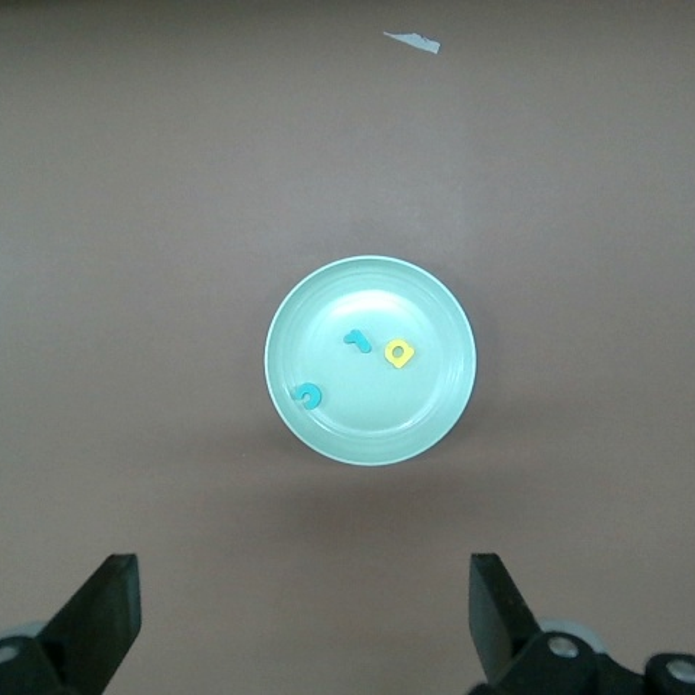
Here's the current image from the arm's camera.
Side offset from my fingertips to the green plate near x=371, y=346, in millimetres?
38 millimetres to the right, roughly.
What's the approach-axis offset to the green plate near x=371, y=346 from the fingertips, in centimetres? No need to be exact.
Approximately 38 centimetres.
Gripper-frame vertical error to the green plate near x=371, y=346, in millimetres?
Shift 36 millimetres up.
